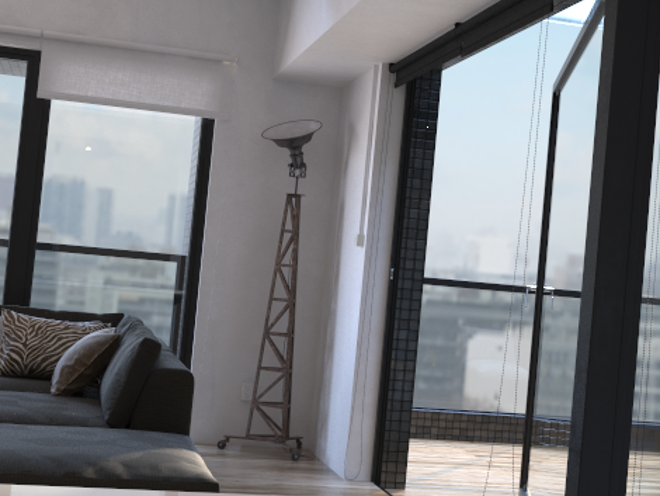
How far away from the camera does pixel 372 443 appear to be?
611cm

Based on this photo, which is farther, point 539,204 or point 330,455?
point 539,204

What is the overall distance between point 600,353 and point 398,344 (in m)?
2.59

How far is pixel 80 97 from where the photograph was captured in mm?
6807

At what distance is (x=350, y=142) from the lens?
671cm

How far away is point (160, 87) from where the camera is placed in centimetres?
690

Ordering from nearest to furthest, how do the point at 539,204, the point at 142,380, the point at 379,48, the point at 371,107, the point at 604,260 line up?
the point at 604,260 → the point at 142,380 → the point at 379,48 → the point at 371,107 → the point at 539,204

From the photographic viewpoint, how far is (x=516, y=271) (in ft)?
144

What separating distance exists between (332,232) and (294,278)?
1.32 ft

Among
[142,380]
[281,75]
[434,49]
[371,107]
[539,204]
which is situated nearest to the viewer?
[142,380]

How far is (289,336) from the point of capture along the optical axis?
6.70 m

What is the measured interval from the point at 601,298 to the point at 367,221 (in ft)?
8.59

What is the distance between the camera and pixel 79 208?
22.6 feet

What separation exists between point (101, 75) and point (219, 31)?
69 cm

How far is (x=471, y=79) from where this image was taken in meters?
44.4

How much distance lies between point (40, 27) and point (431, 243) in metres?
37.9

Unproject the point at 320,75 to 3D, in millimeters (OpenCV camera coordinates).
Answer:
(-47, -929, 6702)

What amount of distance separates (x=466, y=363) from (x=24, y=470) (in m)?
5.07

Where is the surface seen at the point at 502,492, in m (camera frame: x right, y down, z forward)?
(0.87, 1.24, 6.30)

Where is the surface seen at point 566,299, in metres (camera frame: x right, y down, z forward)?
(0.90, 0.20, 4.67)

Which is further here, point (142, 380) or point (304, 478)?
point (304, 478)

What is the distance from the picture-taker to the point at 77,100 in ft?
22.3

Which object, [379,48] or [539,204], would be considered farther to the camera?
[539,204]
